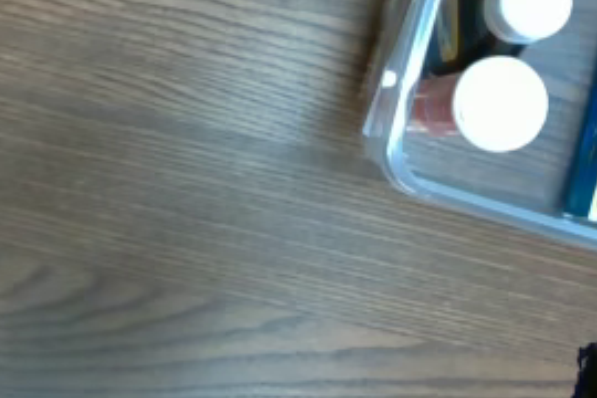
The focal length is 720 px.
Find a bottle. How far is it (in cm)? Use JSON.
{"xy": [483, 102], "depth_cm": 26.1}
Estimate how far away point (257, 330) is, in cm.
39.5
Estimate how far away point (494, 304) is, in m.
0.403
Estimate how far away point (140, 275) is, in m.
0.391
